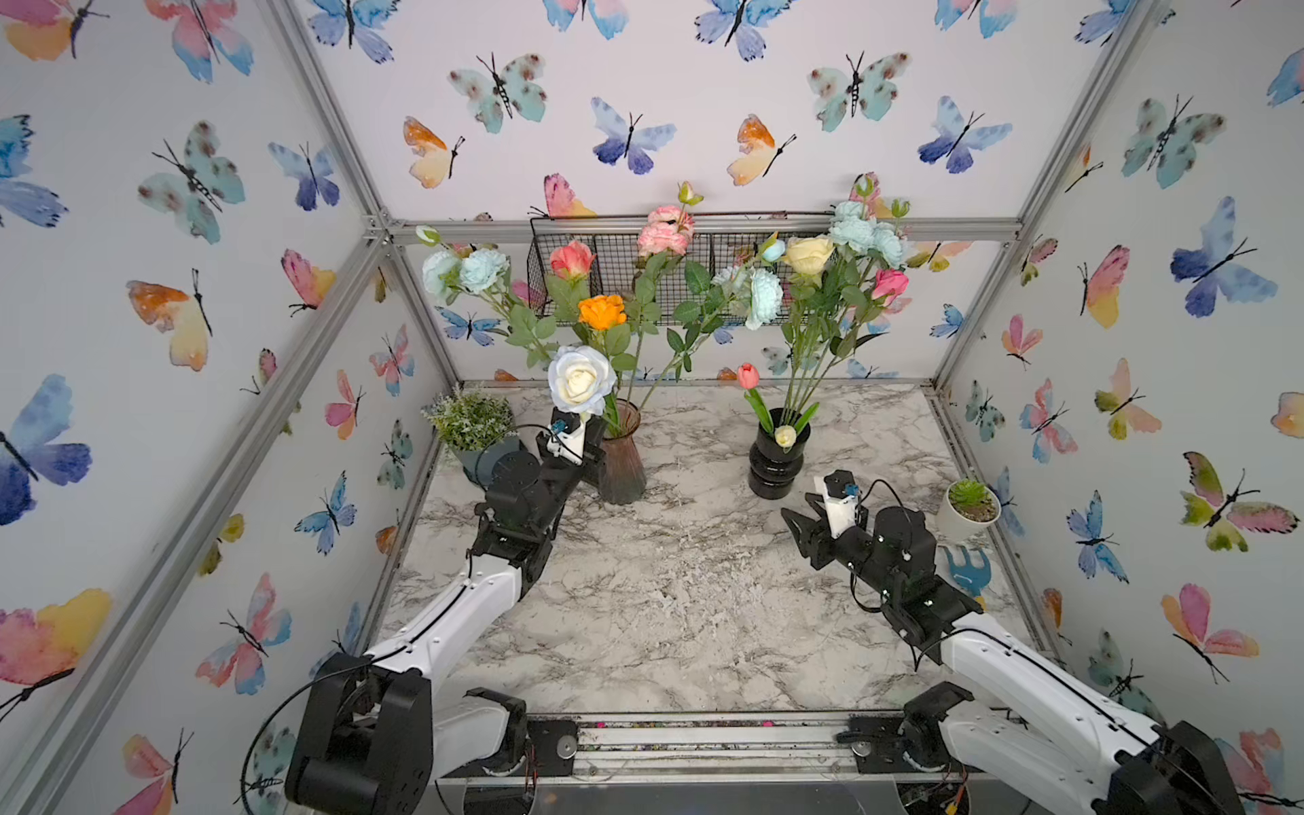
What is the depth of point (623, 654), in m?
0.842
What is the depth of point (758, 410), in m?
0.896
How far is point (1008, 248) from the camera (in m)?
0.971
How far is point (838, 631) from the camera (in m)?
0.864
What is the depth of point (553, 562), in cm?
94.4
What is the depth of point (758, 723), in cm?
78.4
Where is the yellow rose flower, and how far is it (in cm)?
(807, 255), 78.5 cm
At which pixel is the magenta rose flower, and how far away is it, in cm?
(890, 283), 78.2 cm
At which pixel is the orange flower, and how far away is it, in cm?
(602, 312), 81.4 cm
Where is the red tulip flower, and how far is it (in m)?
(749, 376), 0.823 m
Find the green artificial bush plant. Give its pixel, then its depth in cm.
(470, 421), 93.4 cm
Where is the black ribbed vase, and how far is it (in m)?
(778, 447), 0.788 m
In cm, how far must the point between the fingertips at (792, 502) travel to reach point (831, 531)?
10.7
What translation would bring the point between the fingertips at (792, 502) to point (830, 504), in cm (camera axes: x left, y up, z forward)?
-2.8, 1.2, -10.9
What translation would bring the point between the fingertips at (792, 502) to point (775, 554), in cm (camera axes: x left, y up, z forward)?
-0.3, -11.8, 14.7
